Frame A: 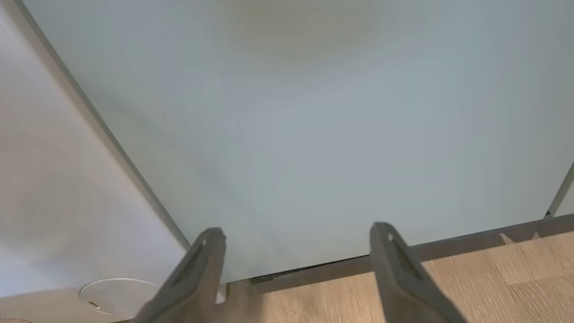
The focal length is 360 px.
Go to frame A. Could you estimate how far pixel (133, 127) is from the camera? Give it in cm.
It's 26.0 centimetres away.
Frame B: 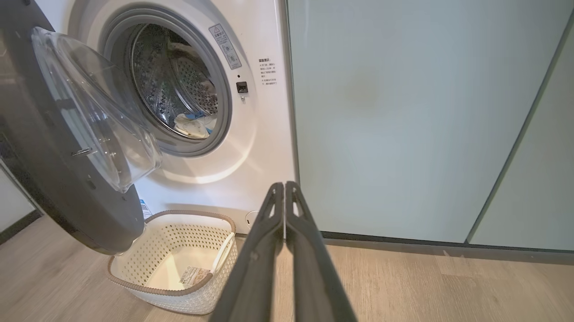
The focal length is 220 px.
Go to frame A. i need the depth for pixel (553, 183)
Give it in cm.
Roughly 36.9 centimetres from the viewpoint.
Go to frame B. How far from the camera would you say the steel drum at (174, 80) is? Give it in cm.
63.6 centimetres.
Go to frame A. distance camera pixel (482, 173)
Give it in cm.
Roughly 34.3 centimetres.
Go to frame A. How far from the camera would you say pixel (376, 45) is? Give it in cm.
The depth is 24.0 centimetres.
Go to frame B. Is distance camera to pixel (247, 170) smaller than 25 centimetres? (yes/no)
No
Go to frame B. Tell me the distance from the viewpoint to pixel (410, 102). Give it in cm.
I'd estimate 38.2 centimetres.
